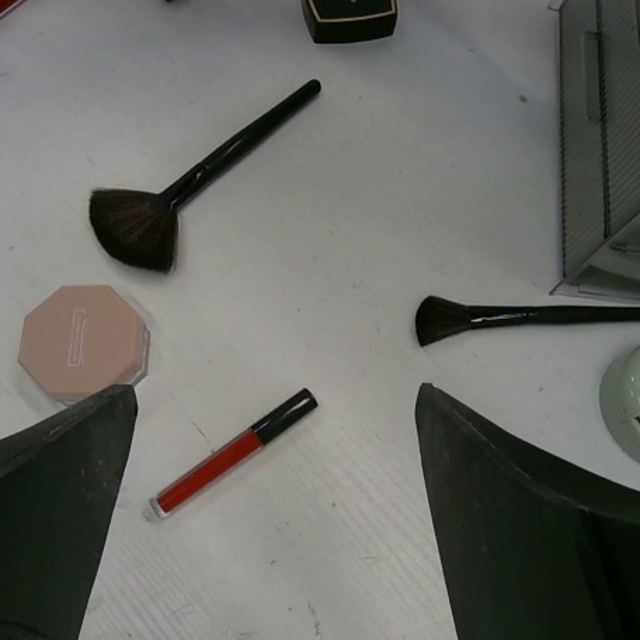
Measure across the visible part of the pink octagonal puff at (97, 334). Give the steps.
True size ≈ 6.3 cm
Opposite edges: (38, 383), (131, 308)
Apparent size = √((131 − 38)² + (383 − 308)²) = 119 px
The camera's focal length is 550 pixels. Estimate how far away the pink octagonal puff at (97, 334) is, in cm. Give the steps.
Distance from the camera = focal length × true size / apparent size = 550 × 6.3 / 119 = 29.1 cm
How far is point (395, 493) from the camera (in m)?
0.301
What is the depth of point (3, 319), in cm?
33.1
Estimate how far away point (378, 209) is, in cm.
36.2
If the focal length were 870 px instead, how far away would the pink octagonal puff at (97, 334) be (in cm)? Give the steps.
Distance from the camera = focal length × true size / apparent size = 870 × 6.3 / 119 = 46.1 cm
